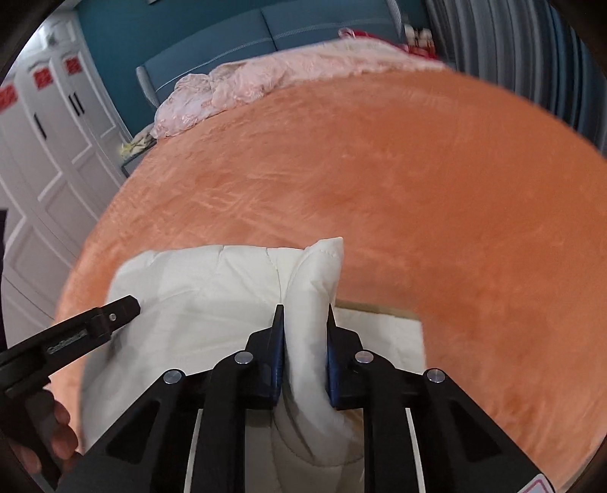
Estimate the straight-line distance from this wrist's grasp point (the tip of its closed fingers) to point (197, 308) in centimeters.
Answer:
8.3

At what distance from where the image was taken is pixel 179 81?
1052 millimetres

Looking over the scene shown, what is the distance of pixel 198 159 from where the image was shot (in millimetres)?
581

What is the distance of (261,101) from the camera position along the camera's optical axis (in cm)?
88.3

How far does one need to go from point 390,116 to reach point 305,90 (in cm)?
55.3

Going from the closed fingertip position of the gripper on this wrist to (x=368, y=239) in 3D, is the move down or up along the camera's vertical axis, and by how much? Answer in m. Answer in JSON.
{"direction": "up", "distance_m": 0.054}

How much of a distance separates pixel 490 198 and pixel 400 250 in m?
0.16

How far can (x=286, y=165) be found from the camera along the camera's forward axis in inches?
15.63

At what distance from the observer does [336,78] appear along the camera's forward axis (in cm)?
88.3

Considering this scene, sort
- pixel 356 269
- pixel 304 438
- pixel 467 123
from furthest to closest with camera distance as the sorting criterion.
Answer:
pixel 467 123, pixel 356 269, pixel 304 438

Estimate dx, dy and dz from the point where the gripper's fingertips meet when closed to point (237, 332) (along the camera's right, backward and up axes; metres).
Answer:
(-0.043, -0.009, -0.011)

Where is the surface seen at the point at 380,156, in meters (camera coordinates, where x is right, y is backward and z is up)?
(0.121, -0.341, 0.159)

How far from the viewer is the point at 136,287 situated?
0.601ft

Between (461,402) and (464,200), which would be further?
(464,200)

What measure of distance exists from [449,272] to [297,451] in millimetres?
193

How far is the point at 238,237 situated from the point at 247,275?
0.15 metres

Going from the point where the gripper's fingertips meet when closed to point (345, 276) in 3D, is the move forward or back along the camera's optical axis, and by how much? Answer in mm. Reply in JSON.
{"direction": "forward", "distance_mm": 93}

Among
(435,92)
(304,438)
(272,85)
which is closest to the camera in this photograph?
(304,438)

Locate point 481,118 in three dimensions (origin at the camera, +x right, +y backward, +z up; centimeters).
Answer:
(43.7, -38.4, 34.1)

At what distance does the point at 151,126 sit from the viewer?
1.28 metres

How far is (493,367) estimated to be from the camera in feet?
0.41

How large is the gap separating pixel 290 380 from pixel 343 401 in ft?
0.09

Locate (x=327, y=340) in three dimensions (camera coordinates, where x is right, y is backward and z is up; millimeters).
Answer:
(9, -95, -35)

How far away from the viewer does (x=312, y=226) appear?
0.911 ft

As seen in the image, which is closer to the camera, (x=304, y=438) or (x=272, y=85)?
(x=304, y=438)

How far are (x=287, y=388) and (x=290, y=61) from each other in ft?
4.54

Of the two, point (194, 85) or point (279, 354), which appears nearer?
point (279, 354)
